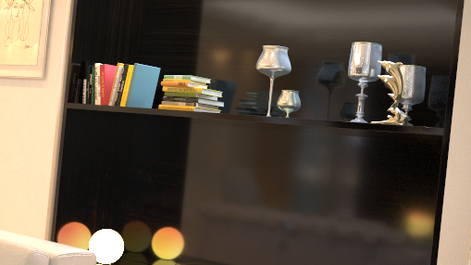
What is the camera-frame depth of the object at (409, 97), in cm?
394.4
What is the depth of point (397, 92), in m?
3.665
